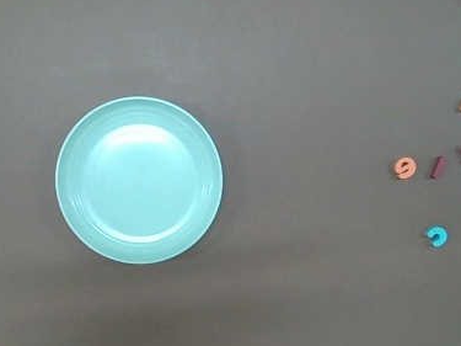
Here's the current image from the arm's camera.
> More than 10 inches wide: is that true of the green plate?
(A) No (B) Yes
A
